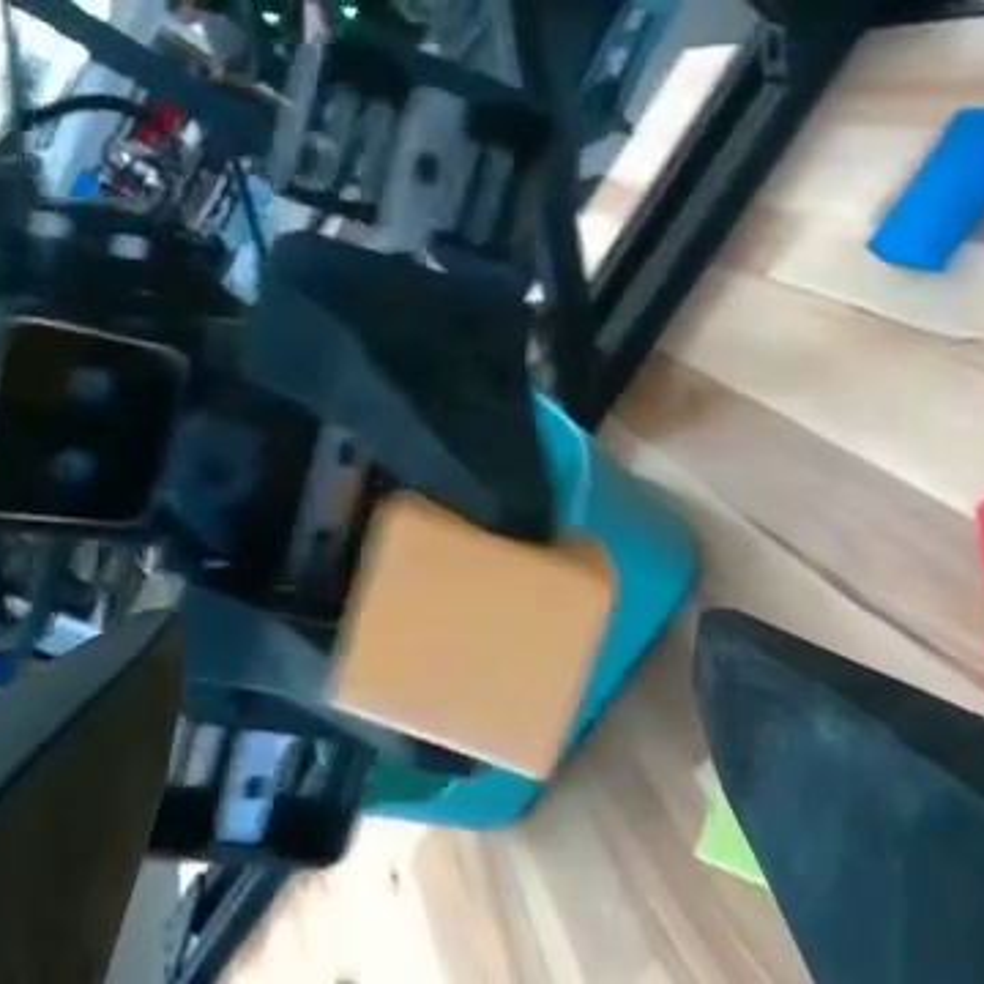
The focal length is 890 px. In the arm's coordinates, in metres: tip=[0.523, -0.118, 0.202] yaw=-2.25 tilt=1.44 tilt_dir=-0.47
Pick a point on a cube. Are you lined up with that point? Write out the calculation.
Cube: pixel (474, 643)
Spot straight below the gripper: (478, 668)
Gap right in the picture ≈ 0.001 m
Gap up in the picture ≈ 0.003 m
Picture right, in the arm's axes = (cos(yaw), sin(yaw)) = (cos(-2.25), sin(-2.25)) = (-0.628, -0.778)
Picture up, in the arm's axes = (-sin(yaw), cos(yaw)) = (0.778, -0.628)
Move = gap right × picture right + gap up × picture up = 0.001 × (-0.628, -0.778) + 0.003 × (0.778, -0.628) = (0.002, -0.003) m
New position = tip + move = (0.523, -0.118) + (0.002, -0.003) = (0.525, -0.121) m
Distance to move = √(0.002² + (-0.003)²) = 0.004 m
Lined up (within 0.02 m)? 0.004 < 0.02, so yes
